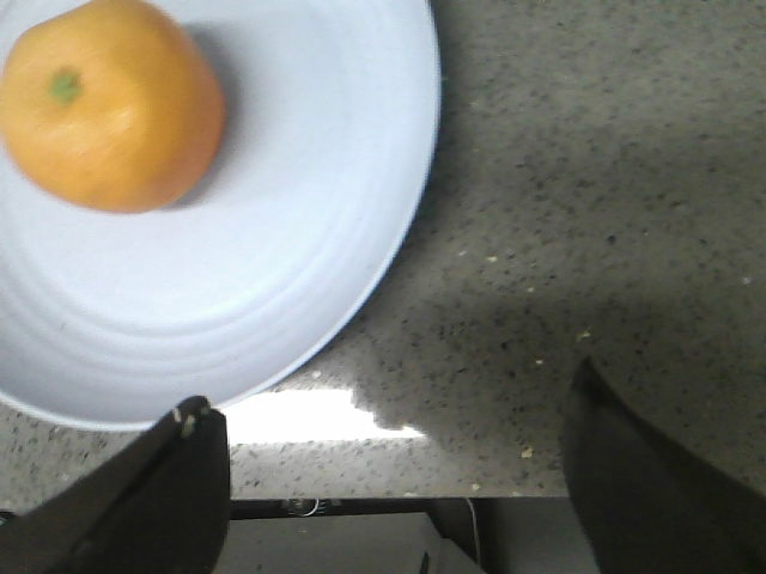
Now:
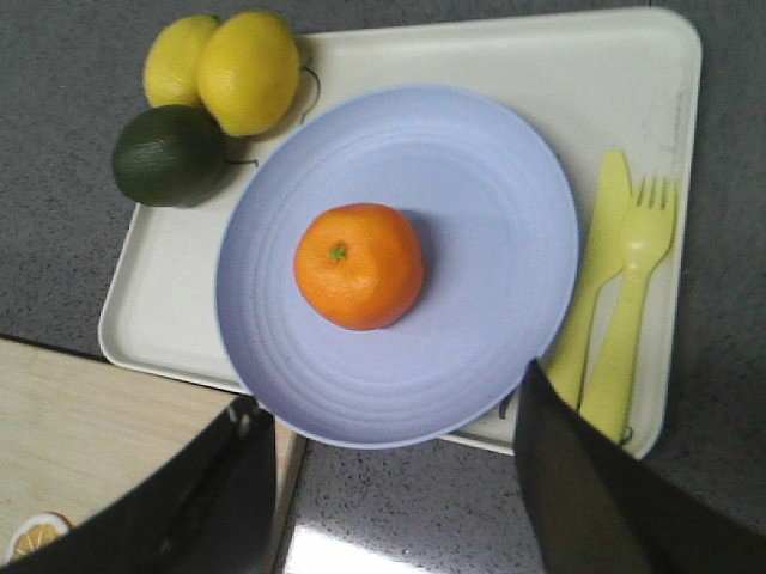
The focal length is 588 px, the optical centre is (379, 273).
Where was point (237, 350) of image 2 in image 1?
out of view
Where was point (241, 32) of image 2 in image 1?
out of view
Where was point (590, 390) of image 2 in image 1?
out of view
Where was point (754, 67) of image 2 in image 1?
out of view
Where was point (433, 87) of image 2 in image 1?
out of view
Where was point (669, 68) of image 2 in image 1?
out of view
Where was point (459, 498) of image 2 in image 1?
out of view
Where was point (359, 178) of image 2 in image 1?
out of view
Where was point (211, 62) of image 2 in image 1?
out of view
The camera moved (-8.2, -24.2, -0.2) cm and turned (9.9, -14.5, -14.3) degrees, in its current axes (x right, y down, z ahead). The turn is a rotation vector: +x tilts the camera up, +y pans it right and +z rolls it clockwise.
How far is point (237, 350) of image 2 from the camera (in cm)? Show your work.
Same point in image 1: out of view, so can't triangulate
Estimated depth ~ 36.2 cm
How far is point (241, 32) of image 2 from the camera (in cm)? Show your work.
Same point in image 1: out of view, so can't triangulate
Estimated depth ~ 38.9 cm
